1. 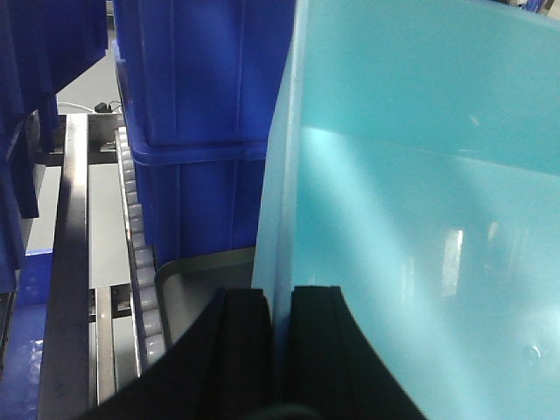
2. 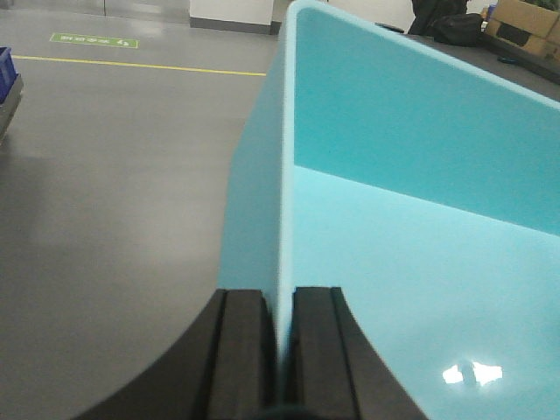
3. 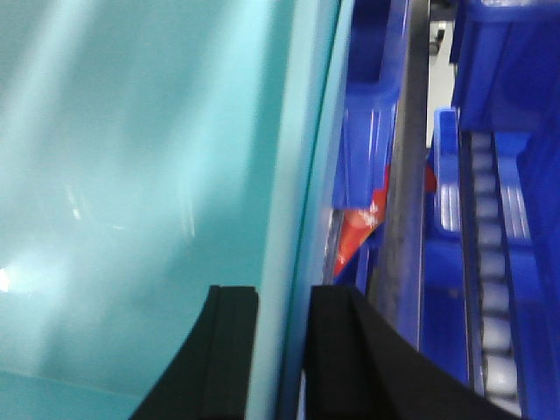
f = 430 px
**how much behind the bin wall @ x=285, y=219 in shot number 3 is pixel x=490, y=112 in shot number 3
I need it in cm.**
About 39.8 cm further away.

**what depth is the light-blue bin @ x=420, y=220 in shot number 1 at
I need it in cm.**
The light-blue bin @ x=420, y=220 in shot number 1 sits about 24.1 cm away.

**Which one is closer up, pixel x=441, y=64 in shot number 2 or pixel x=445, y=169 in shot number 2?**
Pixel x=441, y=64 in shot number 2 is nearer.

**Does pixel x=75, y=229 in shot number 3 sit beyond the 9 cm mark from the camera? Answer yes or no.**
Yes

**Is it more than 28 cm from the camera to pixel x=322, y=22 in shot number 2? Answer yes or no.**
No

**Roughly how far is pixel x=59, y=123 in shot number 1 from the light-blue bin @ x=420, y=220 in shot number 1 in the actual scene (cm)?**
Straight line: 70.9 cm.

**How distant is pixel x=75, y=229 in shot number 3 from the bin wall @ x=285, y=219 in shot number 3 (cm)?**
They're about 13.8 cm apart.

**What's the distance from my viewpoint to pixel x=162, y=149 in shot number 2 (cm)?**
Maybe 209.7 cm.

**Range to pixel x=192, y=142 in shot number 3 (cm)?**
Its depth is about 21.2 cm.

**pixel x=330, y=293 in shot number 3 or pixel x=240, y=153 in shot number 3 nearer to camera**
Pixel x=330, y=293 in shot number 3, it seems.

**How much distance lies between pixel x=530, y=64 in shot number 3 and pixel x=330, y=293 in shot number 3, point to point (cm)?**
~45.2 cm

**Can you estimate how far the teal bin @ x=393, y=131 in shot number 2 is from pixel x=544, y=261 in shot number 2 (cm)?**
roughly 16.9 cm

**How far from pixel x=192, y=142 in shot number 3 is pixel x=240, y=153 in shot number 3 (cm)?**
Straight line: 2.4 cm.

